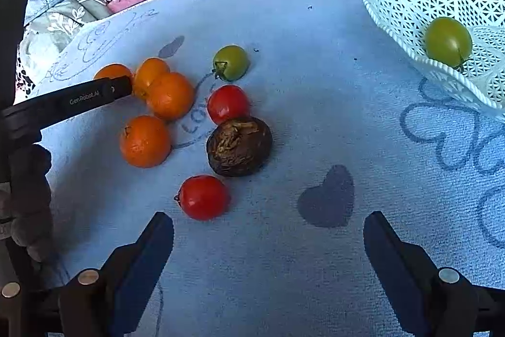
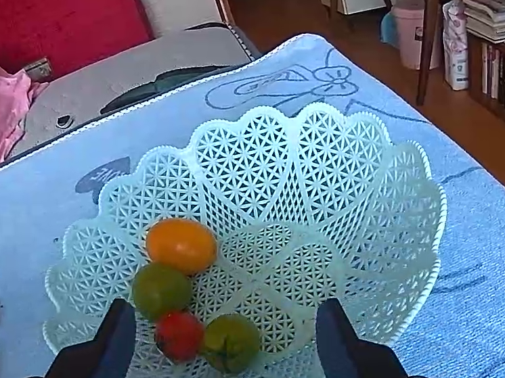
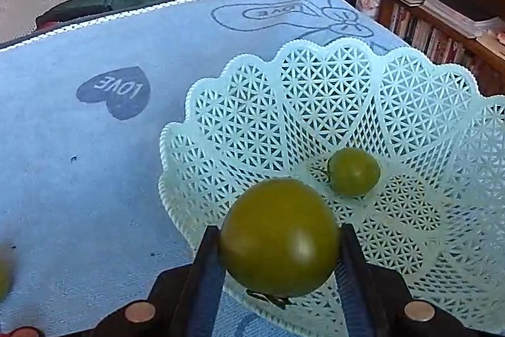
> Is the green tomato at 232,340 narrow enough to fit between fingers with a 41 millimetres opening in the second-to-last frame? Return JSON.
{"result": true}
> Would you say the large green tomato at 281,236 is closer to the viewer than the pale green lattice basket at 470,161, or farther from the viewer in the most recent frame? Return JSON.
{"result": "closer"}
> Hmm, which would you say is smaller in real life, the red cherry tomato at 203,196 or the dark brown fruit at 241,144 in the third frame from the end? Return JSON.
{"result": "red cherry tomato"}
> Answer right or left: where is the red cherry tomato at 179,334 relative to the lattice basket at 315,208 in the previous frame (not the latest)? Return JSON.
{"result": "left"}
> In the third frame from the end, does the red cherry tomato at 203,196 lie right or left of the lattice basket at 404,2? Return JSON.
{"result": "left"}
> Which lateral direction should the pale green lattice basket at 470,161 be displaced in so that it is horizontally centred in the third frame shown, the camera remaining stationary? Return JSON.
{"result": "left"}
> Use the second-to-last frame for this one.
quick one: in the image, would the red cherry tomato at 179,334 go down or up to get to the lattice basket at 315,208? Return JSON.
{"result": "up"}
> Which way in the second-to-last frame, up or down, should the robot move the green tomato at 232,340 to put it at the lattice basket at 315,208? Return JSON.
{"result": "up"}
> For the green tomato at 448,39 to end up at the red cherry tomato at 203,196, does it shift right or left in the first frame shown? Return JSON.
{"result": "left"}
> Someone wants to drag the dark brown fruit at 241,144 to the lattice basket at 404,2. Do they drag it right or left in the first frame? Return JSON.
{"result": "right"}
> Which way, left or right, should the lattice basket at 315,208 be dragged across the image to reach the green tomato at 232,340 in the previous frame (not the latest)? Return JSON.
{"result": "left"}
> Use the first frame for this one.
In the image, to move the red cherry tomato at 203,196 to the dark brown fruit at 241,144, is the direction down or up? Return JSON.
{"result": "up"}
